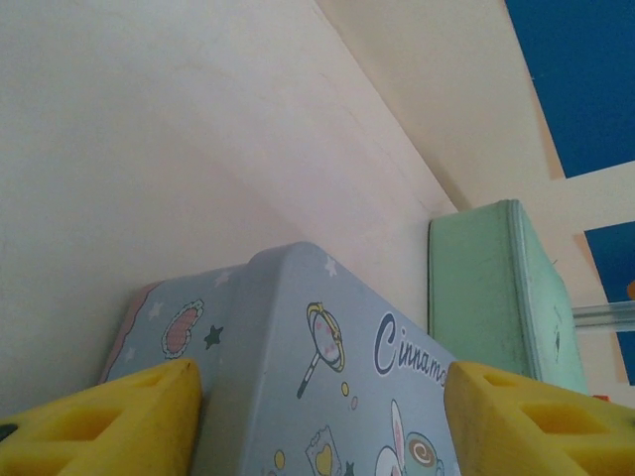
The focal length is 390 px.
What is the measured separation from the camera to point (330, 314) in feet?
0.36

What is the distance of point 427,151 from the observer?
1.621 ft

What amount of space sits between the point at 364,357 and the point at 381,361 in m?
0.01

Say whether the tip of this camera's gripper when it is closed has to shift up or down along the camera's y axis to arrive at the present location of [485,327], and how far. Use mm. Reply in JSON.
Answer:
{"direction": "down", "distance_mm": 43}

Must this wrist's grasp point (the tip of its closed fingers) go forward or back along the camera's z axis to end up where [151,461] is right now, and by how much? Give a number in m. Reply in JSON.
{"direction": "back", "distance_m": 0.026}

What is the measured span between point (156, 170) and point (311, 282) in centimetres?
10.6

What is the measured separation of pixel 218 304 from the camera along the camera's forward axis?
0.12 m

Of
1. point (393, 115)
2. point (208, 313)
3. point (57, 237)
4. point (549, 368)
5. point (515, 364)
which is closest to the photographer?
point (208, 313)

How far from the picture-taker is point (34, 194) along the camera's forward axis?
13.4 centimetres

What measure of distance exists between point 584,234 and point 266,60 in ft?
1.81

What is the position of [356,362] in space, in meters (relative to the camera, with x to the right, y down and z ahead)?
(0.011, 0.038, 0.117)

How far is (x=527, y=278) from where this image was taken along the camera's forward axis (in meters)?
0.33

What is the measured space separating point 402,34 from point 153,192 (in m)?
0.31

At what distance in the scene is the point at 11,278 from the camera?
0.12 m

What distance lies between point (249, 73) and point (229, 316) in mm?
186

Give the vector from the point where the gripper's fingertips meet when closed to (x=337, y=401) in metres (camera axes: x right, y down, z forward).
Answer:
(0.004, 0.010, 0.012)

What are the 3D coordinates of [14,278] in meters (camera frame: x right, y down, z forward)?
(-0.098, 0.014, 0.124)

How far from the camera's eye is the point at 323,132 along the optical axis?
297 mm

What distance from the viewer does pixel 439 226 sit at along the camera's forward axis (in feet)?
1.35

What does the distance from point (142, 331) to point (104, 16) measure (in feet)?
0.46

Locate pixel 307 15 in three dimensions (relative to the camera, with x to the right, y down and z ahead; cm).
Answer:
(-0.9, -18.1, 31.8)

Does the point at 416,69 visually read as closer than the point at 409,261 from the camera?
No

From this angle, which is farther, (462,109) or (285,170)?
(462,109)

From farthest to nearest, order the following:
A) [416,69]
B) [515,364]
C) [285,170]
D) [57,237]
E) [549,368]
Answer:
[416,69] > [549,368] > [515,364] > [285,170] > [57,237]

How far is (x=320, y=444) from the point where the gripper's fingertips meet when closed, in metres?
0.02

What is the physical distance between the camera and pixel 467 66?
39.4cm

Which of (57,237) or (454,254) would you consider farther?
(454,254)
